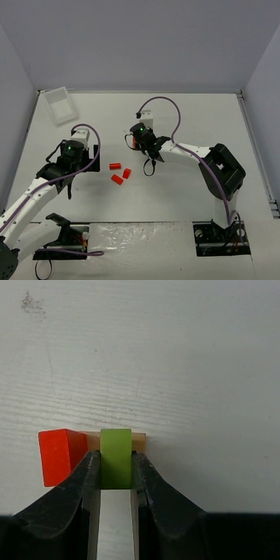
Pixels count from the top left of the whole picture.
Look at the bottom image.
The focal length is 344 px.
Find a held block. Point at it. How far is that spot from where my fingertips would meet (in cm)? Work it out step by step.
Where the fingertips would meet: at (115, 460), depth ≈ 14.9 cm
Held block: at (116, 451), depth ≈ 14.4 cm
Ahead = object depth - fingertip depth = 14.4 - 14.9 = -0.5 cm
Right of the fingertips ≈ 0.0 cm
Down from the fingertips ≈ -0.4 cm
Straight-line distance = sqrt(ahead^2 + right^2 + down^2) = sqrt((-0.5)^2 + 0.0^2 + (-0.4)^2) = 0.6 cm
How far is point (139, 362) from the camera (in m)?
0.225
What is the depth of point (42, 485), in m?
0.221
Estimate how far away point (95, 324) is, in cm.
23.0
